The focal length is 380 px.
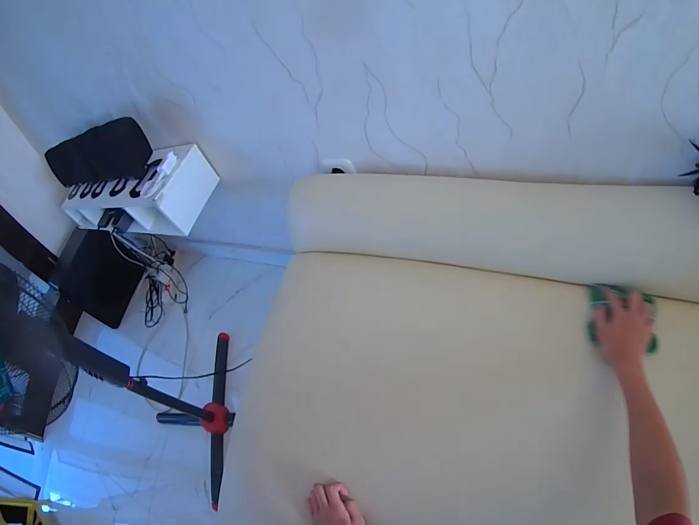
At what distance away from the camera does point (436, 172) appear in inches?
30.22

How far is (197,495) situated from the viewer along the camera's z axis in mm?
1040

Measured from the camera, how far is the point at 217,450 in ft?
3.467

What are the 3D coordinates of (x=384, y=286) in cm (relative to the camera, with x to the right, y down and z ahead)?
(7.4, 5.0, 79.0)

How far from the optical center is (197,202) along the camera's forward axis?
0.986 meters

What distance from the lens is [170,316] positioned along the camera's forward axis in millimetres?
1439

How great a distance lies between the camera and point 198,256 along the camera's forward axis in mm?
1536

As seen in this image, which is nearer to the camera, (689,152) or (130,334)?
(689,152)

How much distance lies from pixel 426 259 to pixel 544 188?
0.282m

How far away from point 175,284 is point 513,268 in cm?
130.9

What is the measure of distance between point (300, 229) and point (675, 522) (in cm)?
88.1

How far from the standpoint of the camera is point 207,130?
0.886m

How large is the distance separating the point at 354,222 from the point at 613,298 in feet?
1.815

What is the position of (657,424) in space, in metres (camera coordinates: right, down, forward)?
(0.379, 0.204, 0.328)

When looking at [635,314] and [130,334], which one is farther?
[130,334]

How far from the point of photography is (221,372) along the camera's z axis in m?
1.216

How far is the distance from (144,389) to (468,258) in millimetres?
866

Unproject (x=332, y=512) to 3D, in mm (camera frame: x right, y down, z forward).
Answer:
(-48, 389, 508)

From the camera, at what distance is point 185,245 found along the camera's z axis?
154.0 centimetres

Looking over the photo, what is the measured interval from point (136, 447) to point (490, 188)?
4.760 ft
